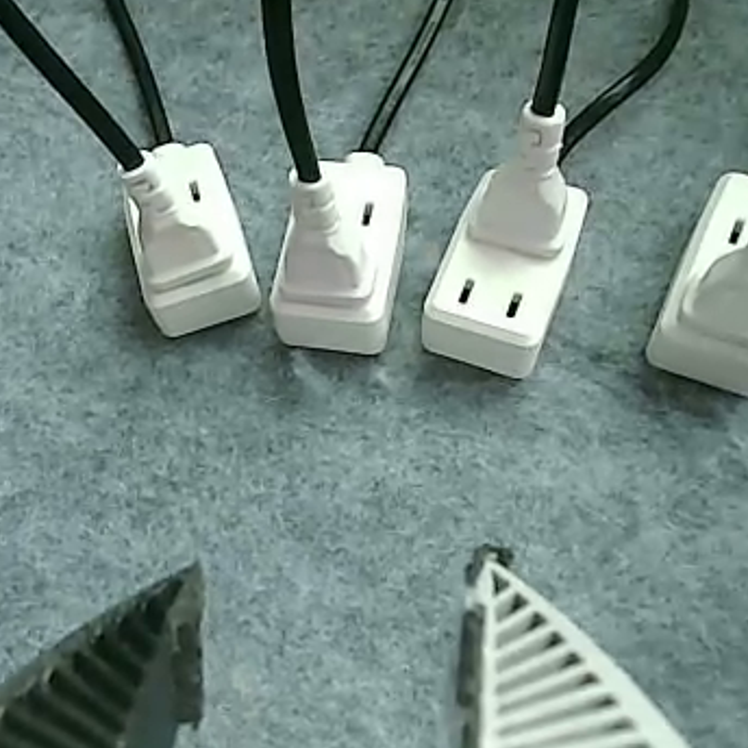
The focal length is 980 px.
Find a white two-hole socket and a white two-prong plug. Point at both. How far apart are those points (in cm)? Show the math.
White two-hole socket: at (492, 298), depth ≈ 23.7 cm
White two-prong plug: at (192, 259), depth ≈ 25.0 cm
Difference across the image ≈ 7.4 cm
Depth difference = 25.0 - 23.7 = 1.3 cm
Total distance = √(difference across the image² + depth difference²) = √(7.4² + 1.3²) = 7.5 cm
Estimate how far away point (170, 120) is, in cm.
30.1
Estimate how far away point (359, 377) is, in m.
0.26
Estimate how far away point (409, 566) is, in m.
0.24
